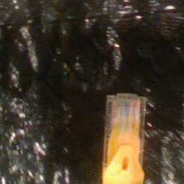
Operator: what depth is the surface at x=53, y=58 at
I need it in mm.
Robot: 133 mm from the camera.
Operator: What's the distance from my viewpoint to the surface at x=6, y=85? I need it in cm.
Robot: The camera is 13.5 cm from the surface at x=6, y=85.
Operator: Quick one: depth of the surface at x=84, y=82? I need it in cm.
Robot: I'd say 13.7 cm.
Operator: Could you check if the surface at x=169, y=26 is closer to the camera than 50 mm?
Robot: nope
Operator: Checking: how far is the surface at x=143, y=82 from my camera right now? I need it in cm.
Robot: Close to 13.8 cm.
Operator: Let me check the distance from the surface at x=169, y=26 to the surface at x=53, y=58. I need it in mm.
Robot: About 35 mm, straight-line.
